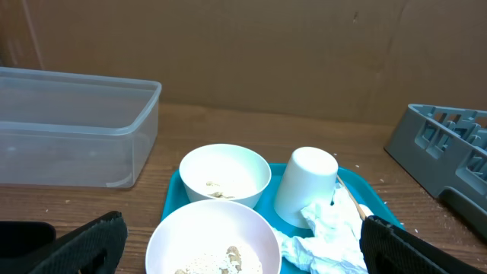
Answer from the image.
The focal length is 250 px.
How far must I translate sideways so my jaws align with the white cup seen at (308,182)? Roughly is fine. Right 3in.
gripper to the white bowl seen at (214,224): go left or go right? Left.
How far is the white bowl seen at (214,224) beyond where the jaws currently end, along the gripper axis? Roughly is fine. ~5in.
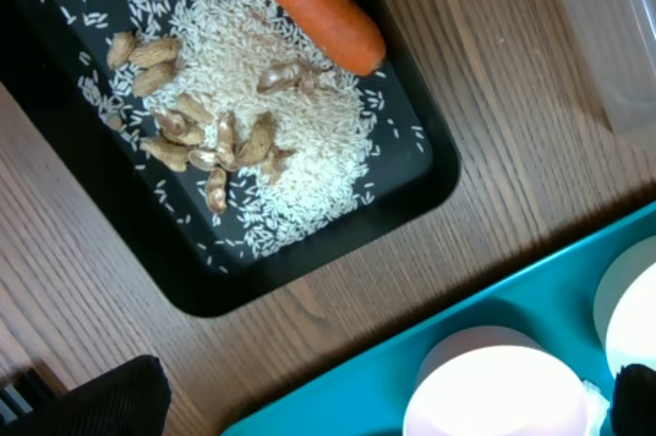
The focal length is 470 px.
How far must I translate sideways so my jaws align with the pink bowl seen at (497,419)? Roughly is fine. Right 3in.
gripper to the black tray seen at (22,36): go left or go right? Left.
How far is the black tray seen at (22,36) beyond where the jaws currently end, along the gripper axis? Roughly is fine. ~8in.
